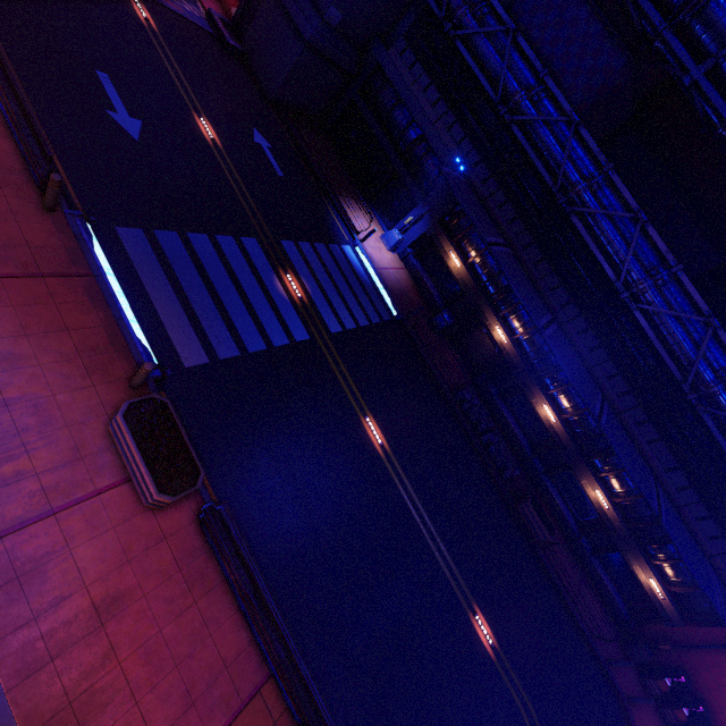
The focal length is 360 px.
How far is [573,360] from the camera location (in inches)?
644

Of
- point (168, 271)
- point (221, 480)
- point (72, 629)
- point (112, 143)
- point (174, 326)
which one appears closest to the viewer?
point (72, 629)

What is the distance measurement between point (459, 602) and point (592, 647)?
10279 mm

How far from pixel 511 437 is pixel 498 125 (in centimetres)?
1712

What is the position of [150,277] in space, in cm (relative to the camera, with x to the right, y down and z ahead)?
(-600, -241, 1023)

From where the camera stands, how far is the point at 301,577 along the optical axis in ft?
30.4

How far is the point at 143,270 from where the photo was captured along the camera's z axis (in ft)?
33.4

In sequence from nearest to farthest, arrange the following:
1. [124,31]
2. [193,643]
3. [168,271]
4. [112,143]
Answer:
[193,643] → [168,271] → [112,143] → [124,31]

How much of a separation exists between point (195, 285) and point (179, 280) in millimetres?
466

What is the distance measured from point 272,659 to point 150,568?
3327mm

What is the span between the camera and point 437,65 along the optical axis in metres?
20.4

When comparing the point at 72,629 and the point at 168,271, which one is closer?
the point at 72,629

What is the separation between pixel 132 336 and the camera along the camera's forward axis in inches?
351

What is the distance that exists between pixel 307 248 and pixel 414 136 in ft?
34.8

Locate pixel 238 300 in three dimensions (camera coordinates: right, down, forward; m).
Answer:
(-4.15, -2.11, 12.14)

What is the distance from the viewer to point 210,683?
6.92 metres

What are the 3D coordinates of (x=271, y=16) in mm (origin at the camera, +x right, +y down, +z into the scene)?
(-4839, -18363, 19234)

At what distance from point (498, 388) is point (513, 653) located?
12546 millimetres

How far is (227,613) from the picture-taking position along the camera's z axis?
25.1 feet

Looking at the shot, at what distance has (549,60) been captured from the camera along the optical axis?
63.1ft

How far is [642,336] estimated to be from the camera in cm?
1770

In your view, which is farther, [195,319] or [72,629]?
[195,319]

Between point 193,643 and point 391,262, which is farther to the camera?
point 391,262
